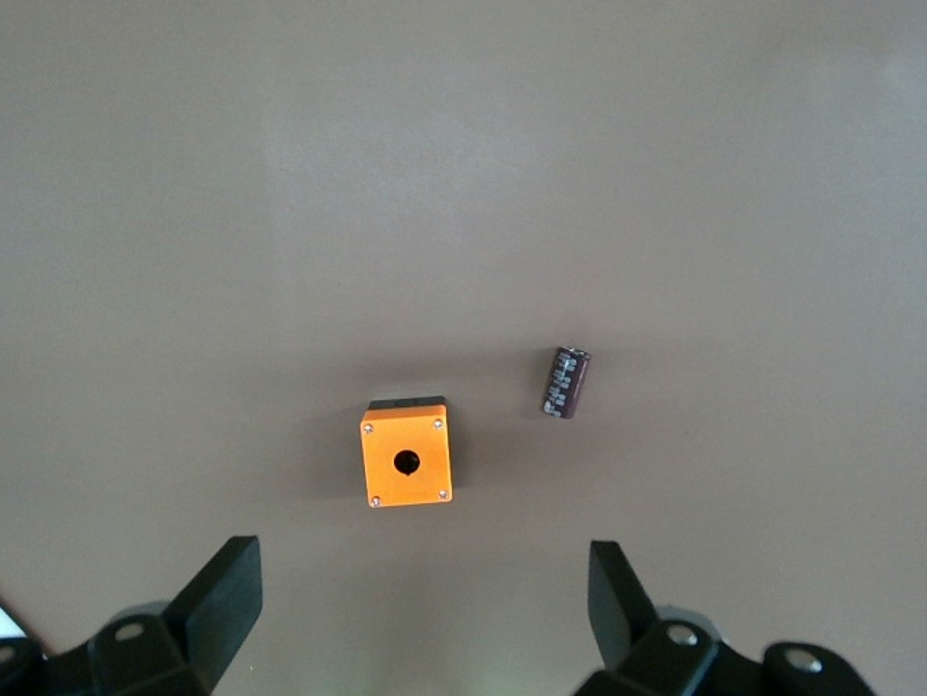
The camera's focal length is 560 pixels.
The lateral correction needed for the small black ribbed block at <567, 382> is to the right.
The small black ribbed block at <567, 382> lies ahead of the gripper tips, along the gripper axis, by 342 mm.
